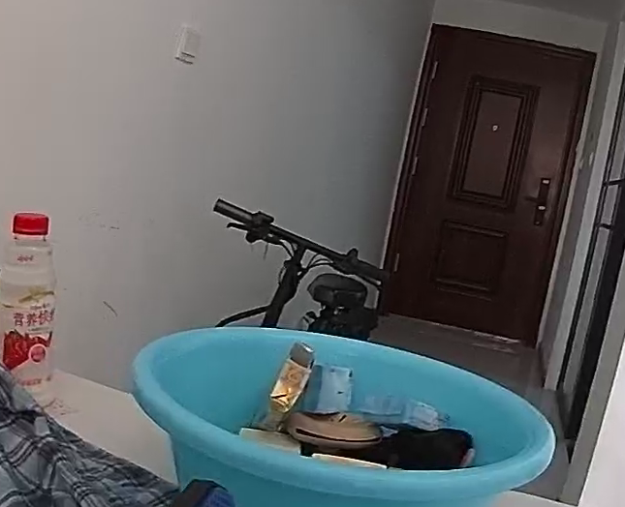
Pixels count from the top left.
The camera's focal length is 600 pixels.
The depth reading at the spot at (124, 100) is 1.32 m.
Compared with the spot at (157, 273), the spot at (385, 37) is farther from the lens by 1.56 m.
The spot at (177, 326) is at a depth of 1.77 m.
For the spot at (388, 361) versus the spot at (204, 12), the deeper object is the spot at (204, 12).
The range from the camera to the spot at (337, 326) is 2.00 m.
